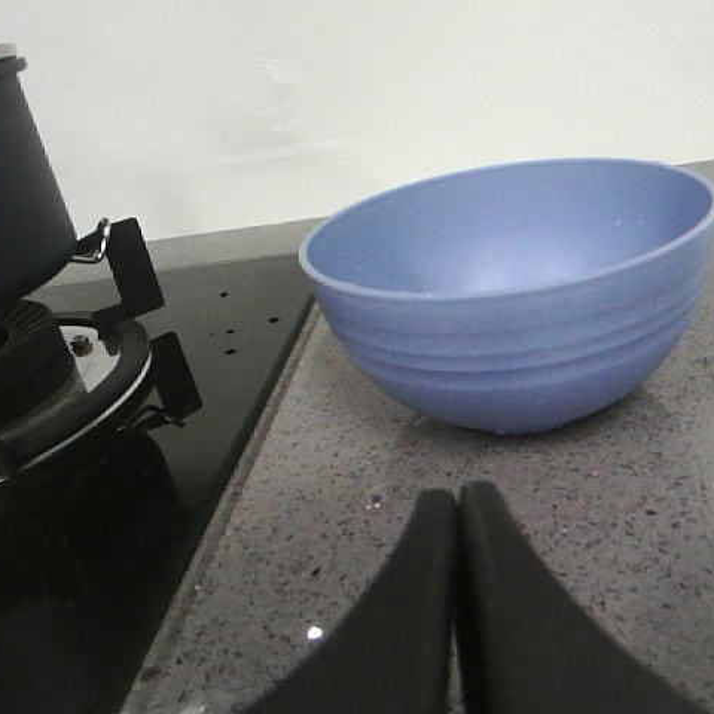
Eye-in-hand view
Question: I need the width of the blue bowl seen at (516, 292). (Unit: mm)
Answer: 121 millimeters

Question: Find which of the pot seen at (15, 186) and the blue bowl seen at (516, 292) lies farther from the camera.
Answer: The pot

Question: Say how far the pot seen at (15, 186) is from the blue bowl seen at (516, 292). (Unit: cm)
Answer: 20.6 centimeters

